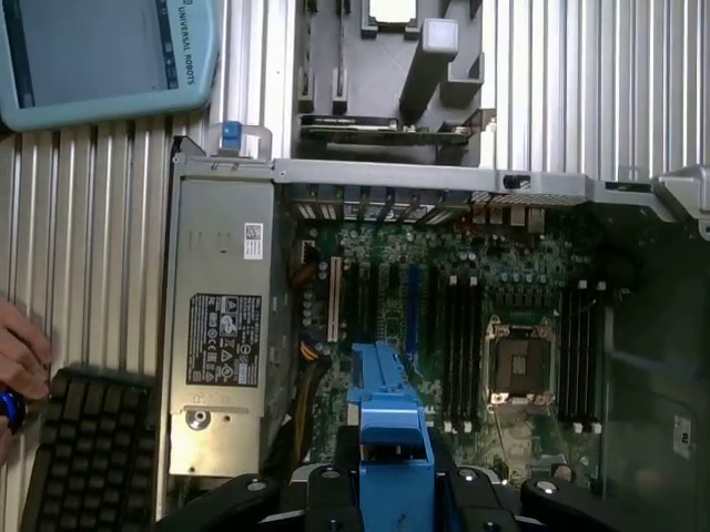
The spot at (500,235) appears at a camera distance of 46.0 centimeters.
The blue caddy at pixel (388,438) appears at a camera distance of 11.0 centimeters.
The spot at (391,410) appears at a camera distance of 11.7 centimeters.
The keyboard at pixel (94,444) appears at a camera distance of 43.7 centimeters.
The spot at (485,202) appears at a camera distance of 39.8 centimeters.
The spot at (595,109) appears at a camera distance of 48.5 centimeters.
